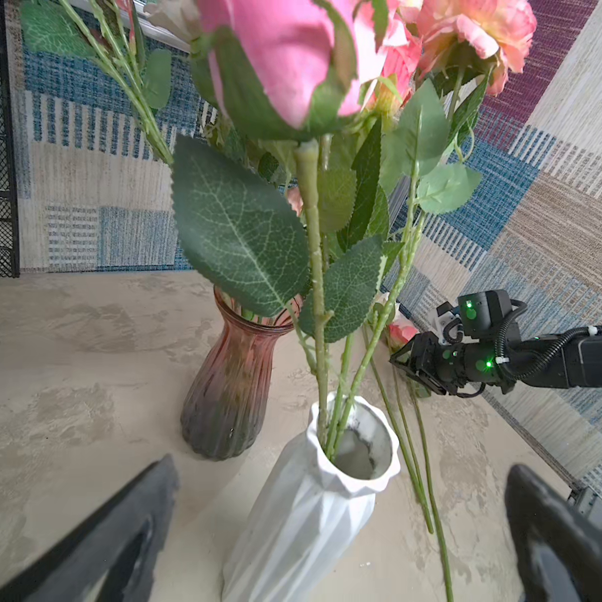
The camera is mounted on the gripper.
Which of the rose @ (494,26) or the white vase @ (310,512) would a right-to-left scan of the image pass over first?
the rose
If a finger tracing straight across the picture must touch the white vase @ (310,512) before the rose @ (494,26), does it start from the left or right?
left
